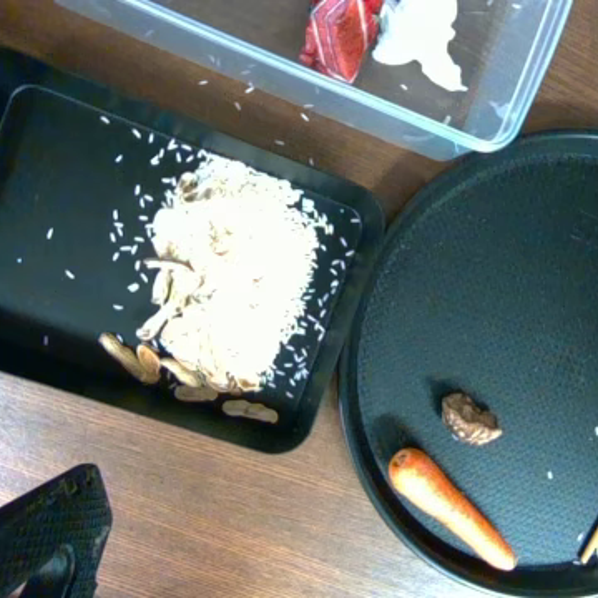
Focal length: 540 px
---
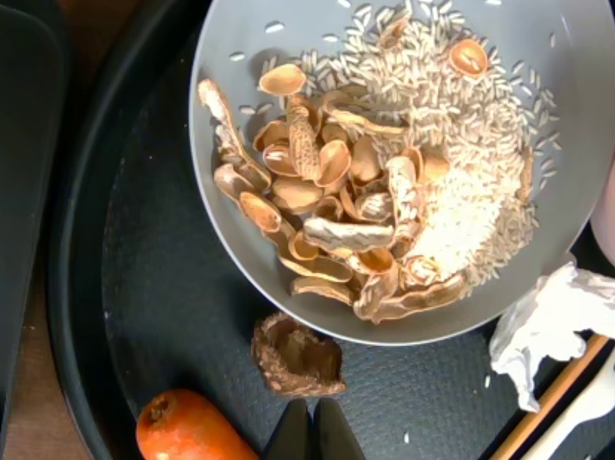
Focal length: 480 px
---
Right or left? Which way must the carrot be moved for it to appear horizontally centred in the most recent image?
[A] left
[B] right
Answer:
[B]
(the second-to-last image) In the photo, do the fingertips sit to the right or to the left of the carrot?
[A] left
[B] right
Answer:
[A]
